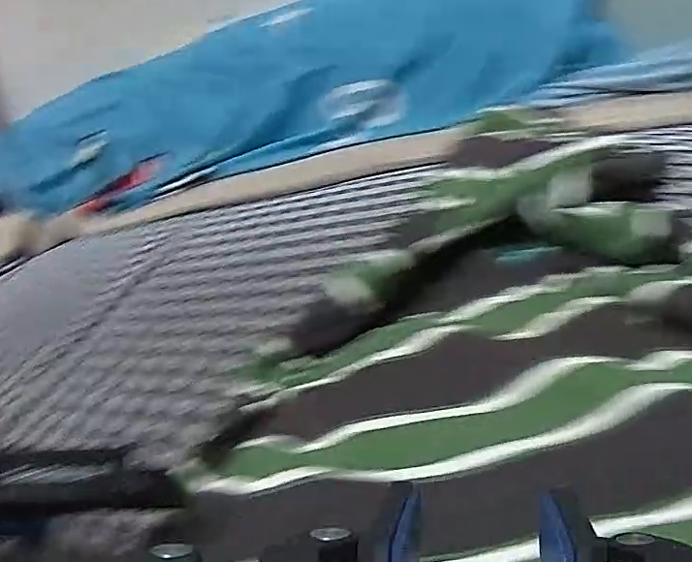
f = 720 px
1. Which one is less deep in the scene, pixel (51, 135) or pixel (232, 270)?
Pixel (232, 270)
2. From this vantage point, how far off is pixel (632, 96)?
Around 0.528 metres
3. Is it pixel (19, 478) or pixel (57, 68) that's closer to the camera?
Pixel (19, 478)
4. Could you tell me how far apart pixel (19, 478) and pixel (51, 135) really are?
Around 0.784 metres
5. camera to pixel (47, 50) longer than camera to pixel (487, 197)?
Yes
